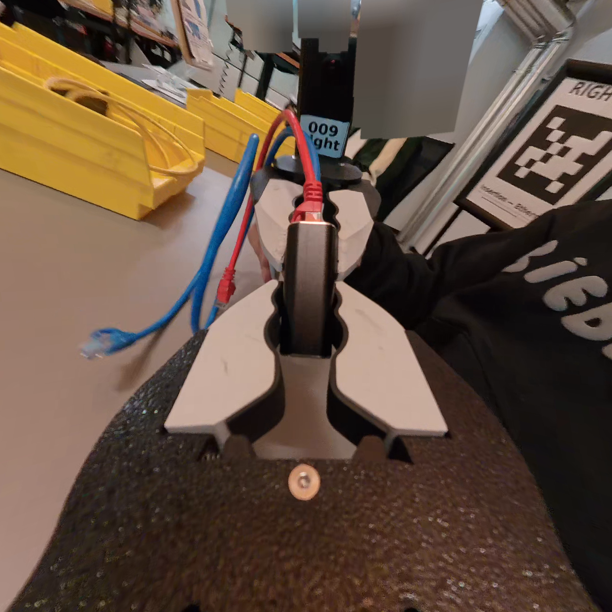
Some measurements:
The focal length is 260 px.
| camera proximity the spot at pixel (100, 378) vs the switch located at (309, 285) | The switch located at (309, 285) |
| camera proximity the spot at pixel (135, 555) vs the dark sleeve located at (408, 274) | The spot at pixel (135, 555) |
| camera proximity the spot at pixel (24, 564) vs the spot at pixel (101, 12) | The spot at pixel (24, 564) |
| camera proximity the spot at pixel (468, 224) vs the spot at pixel (5, 579) | The spot at pixel (5, 579) |
| the spot at pixel (134, 223) z distance from camera | 31.6 cm |
